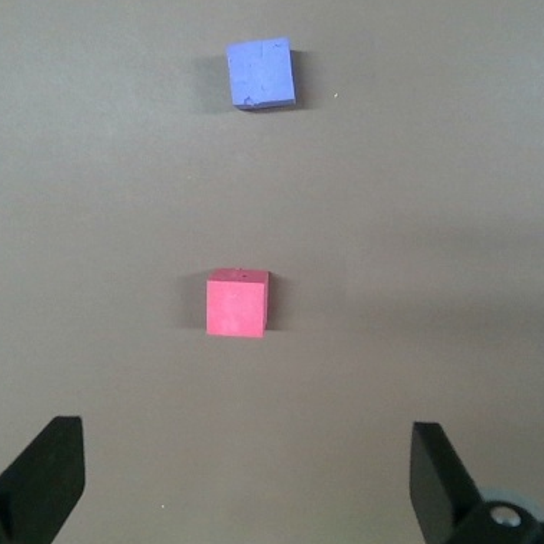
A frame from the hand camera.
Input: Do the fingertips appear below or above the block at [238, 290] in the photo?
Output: Below
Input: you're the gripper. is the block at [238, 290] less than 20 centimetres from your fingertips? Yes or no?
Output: No
